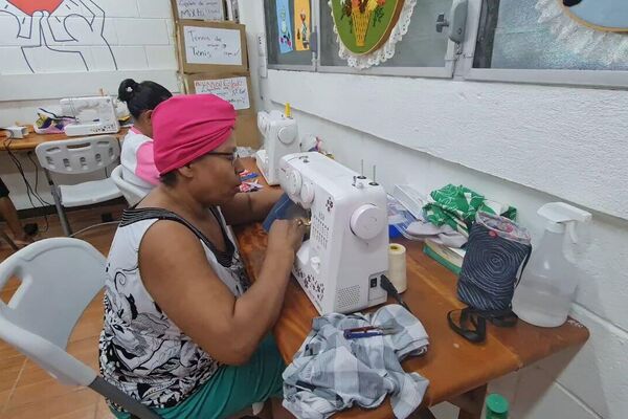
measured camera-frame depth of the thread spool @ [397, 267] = 953 mm
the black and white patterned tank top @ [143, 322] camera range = 954 mm
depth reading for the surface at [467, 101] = 1063 mm
